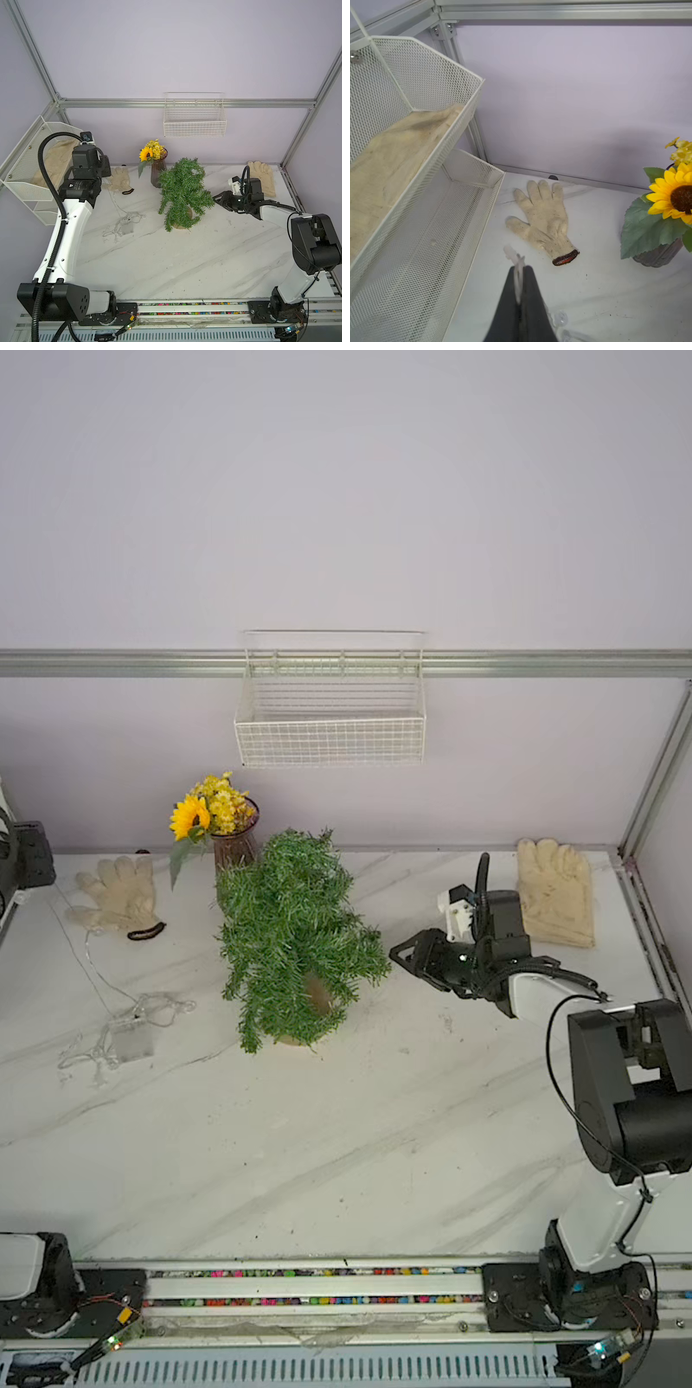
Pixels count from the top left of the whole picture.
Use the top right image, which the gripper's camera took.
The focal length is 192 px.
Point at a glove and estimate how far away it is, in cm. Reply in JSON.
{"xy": [542, 221], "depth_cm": 48.2}
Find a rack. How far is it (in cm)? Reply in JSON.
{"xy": [431, 74], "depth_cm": 23.4}
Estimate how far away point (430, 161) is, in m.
0.158
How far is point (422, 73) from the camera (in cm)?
23.6
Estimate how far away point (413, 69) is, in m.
0.233
